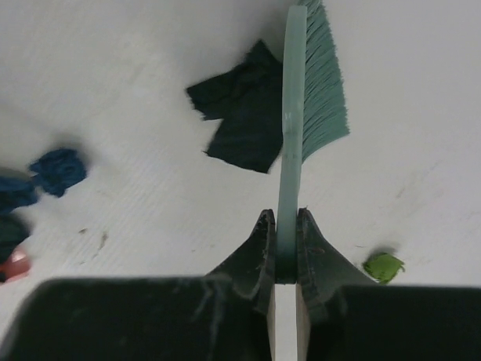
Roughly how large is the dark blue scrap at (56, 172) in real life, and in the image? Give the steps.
Physical span ≈ 3.4 cm
Edge pixels: (39, 185), (77, 157)
Span in the image = sqrt((77 - 39)^2 + (185 - 157)^2) = 47 px
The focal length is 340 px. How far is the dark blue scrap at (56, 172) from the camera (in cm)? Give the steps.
Depth = focal length * physical span / span in the image = 340 * 3.4 / 47 = 24.6 cm
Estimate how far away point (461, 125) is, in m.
0.32
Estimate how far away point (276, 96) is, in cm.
25.6
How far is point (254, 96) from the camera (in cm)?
25.1
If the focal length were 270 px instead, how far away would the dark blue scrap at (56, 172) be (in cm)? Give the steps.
Depth = focal length * physical span / span in the image = 270 * 3.4 / 47 = 19.5 cm
